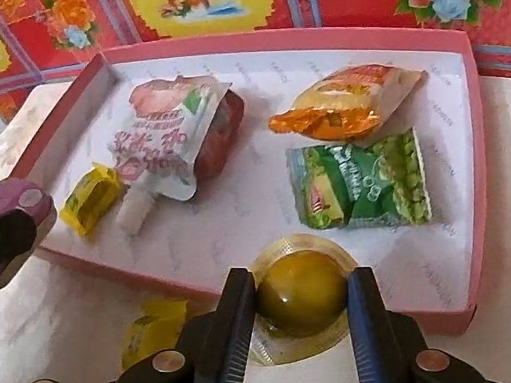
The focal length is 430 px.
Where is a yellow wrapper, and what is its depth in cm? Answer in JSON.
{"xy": [96, 191], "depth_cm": 23.1}
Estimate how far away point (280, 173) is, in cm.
23.2
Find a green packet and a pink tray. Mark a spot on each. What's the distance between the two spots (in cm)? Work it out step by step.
Green packet: at (343, 185), depth ≈ 18.9 cm
Pink tray: at (185, 248), depth ≈ 21.4 cm
Difference in the image plane ≈ 8.7 cm
Depth difference = 21.4 - 18.9 = 2.5 cm
Total distance = sqrt(difference in the image plane^2 + depth difference^2) = sqrt(8.7^2 + 2.5^2) = 9.1 cm
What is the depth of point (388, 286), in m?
0.180
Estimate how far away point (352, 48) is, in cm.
26.4
